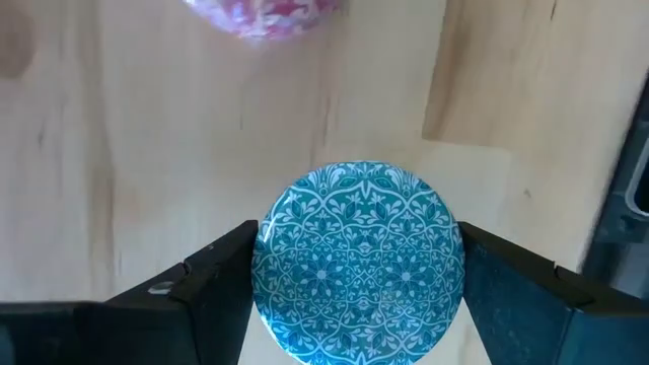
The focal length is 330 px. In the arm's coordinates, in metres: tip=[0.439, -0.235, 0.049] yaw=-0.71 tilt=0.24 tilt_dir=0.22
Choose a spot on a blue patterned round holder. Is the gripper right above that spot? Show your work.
Blue patterned round holder: at (359, 257)
Where the gripper would land: (357, 242)
Error right in the picture ≈ -0.005 m
Error up in the picture ≈ 0.003 m
Picture right, in the arm's axes = (cos(yaw), sin(yaw)) = (cos(-0.71), sin(-0.71)) = (0.758, -0.652)
Picture up, in the arm's axes = (-sin(yaw), cos(yaw)) = (0.652, 0.758)
Move = error right * picture right + error up * picture up = -0.005 * (0.758, -0.652) + 0.003 * (0.652, 0.758) = (-0.002, 0.006) m
Goal = tip + move = (0.439, -0.235) + (-0.002, 0.006) = (0.437, -0.229) m
Distance to move = sqrt((-0.002)^2 + 0.006^2) = 0.006 m
Lined up (within 0.02 m)? 0.006 < 0.02, so yes
